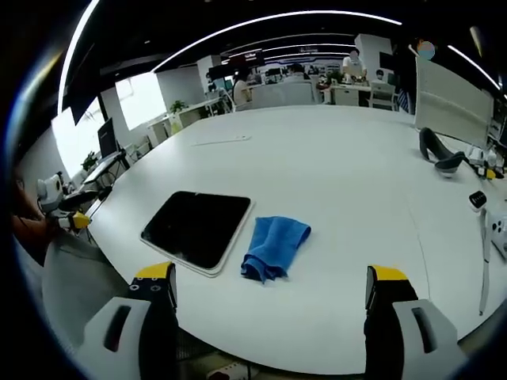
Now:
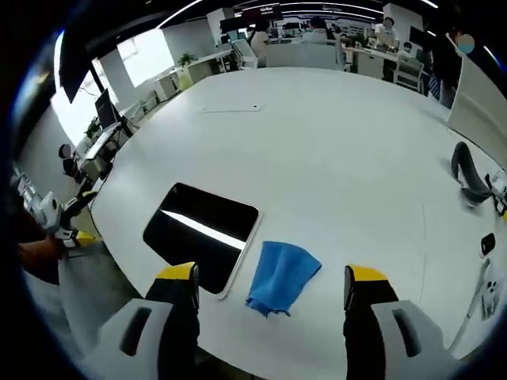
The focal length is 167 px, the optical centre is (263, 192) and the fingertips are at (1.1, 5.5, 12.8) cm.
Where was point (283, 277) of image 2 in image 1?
[276, 238]
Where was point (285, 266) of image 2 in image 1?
[277, 229]
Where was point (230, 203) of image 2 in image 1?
[224, 198]
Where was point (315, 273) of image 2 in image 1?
[306, 236]
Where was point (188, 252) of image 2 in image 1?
[184, 240]
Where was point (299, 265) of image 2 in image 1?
[290, 231]
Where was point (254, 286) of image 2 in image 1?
[251, 247]
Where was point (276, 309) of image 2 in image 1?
[273, 266]
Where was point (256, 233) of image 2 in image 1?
[249, 217]
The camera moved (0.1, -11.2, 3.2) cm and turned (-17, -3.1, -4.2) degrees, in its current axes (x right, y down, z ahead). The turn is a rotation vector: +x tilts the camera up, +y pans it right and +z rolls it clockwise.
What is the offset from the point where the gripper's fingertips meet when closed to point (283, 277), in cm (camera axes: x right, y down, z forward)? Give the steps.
Match in image 1: (276, 238)
Lens distortion: too large to triangulate
Estimated depth ≈ 19.7 cm
Right of the camera ≈ 2.6 cm
Down from the camera ≈ 11.1 cm
Offset = (right, down, depth) − fingertips = (2.6, 11.1, 19.7) − (1.1, 5.5, 12.8) = (1.5, 5.6, 6.9) cm
Between the fingers? no
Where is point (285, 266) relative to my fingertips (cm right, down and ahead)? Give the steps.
Match in image 1: (277, 229)
Lens distortion: small
With the camera's turn undone = (277, 229) rotated by (17, 3.1, 4.2) degrees = (285, 180)
Shift in y = 180 − 266 = -86 px
Pixels from centre = 180 − 192 = -12 px
Depth = (focal length × move down − pixels from centre × move ahead) ÷ shift = (167 × (-11.2) − (-12) × 3.2) ÷ (-86) = (-1870.4 − (-38.4)) ÷ (-86) = -1832 ÷ (-86) = 21.3 cm
Right of the camera ≈ 3.0 cm
Down from the camera ≈ 10.1 cm
Offset = (right, down, depth) − fingertips = (3.0, 10.1, 21.3) − (1.1, 5.5, 12.8) = (1.9, 4.6, 8.5) cm
Between the fingers? no
